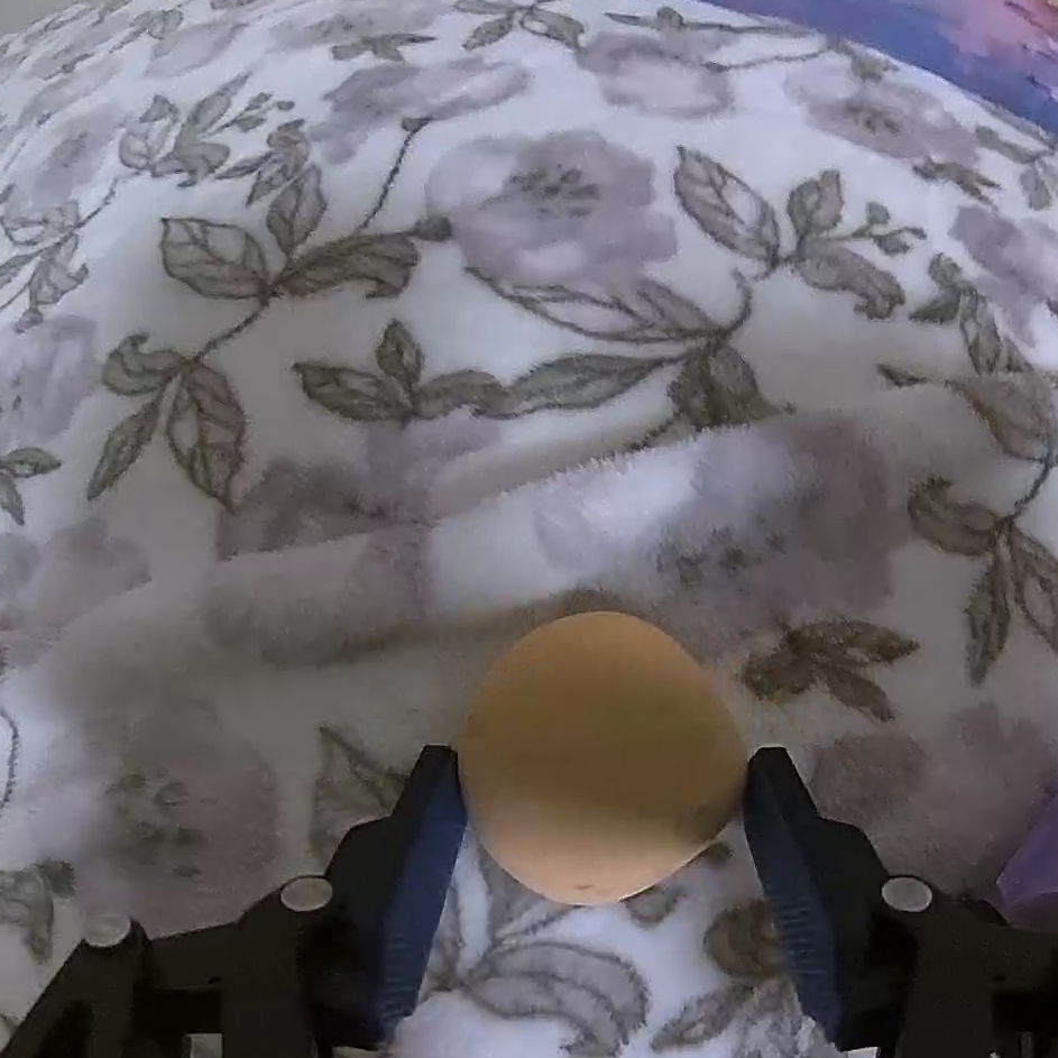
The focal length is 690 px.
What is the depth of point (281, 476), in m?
0.138
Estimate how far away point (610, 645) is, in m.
0.118
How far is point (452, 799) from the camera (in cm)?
11.1
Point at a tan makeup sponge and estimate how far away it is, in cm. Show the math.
Position in the image: (598, 746)
Opposite edges: (477, 836), (708, 682)
Span in the image = sqrt((708 - 477)**2 + (836 - 682)**2) = 278 px
Physical span ~ 4.9 cm
Distance from the camera = focal length * physical span / span in the image = 690 * 4.9 / 278 = 12.2 cm
